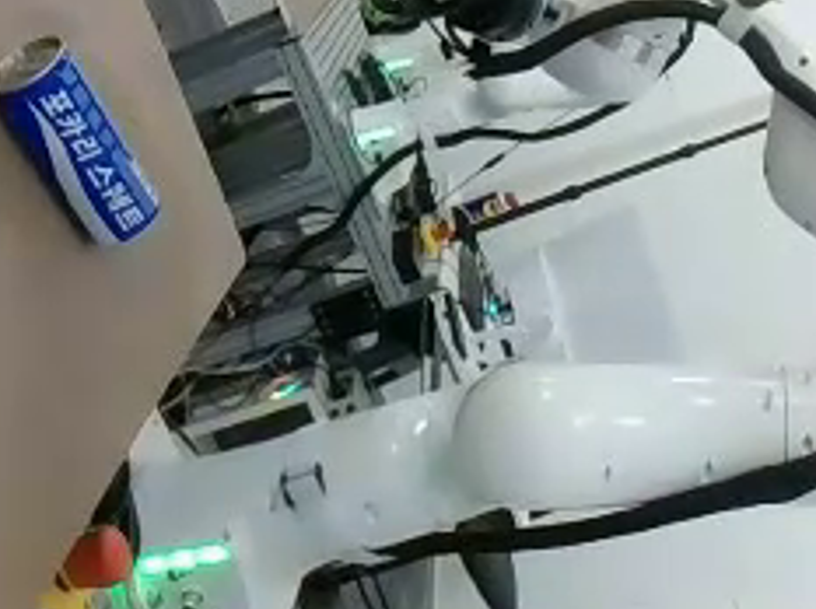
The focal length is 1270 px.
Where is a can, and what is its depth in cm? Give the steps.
Position in the image: (75, 145)
Endpoints: (16, 50), (129, 239)
Size in the image = sqrt((129 - 16)^2 + (239 - 50)^2) = 220 px
True size: about 13.9 cm
Distance from the camera = focal length * true size / size in the image = 1270 * 13.9 / 220 = 80.2 cm
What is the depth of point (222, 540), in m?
1.014
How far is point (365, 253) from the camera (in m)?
2.758
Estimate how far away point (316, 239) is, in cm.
282.7
